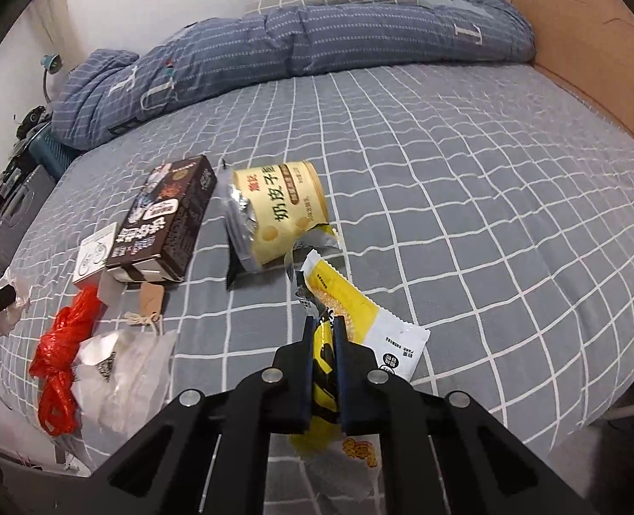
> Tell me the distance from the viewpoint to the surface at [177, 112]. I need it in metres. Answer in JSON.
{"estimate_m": 0.630}
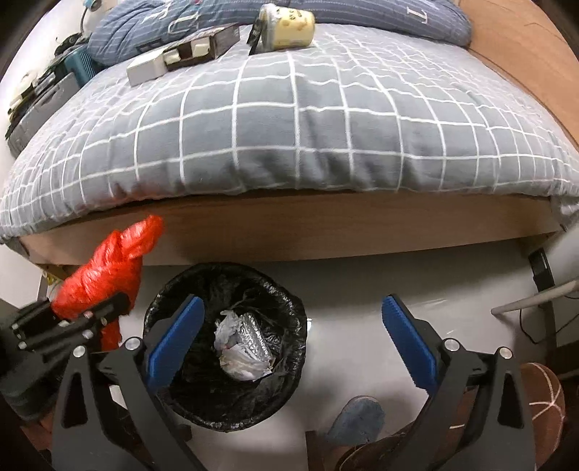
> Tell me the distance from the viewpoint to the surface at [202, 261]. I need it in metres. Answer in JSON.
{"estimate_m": 0.366}
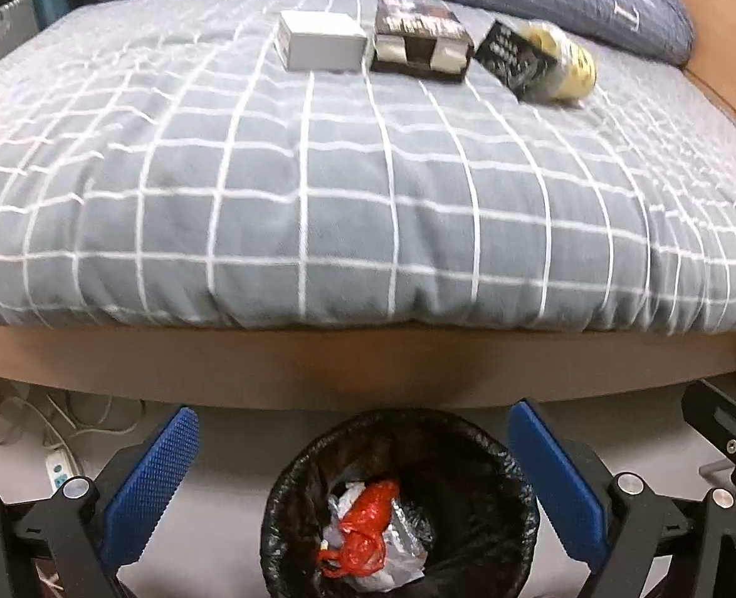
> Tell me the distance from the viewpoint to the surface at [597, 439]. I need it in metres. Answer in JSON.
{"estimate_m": 0.662}
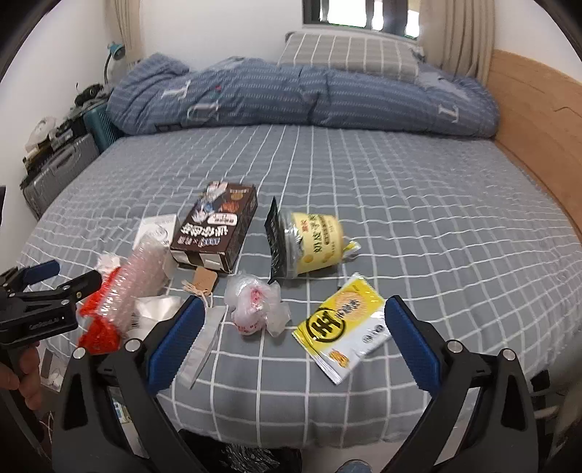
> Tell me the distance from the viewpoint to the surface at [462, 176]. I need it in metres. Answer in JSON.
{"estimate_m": 0.517}
